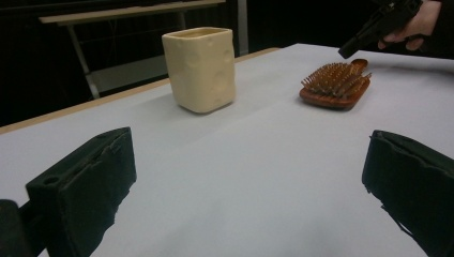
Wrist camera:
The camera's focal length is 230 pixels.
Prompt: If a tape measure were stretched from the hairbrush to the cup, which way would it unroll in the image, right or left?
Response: left

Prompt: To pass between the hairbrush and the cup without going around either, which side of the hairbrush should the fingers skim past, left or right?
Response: left

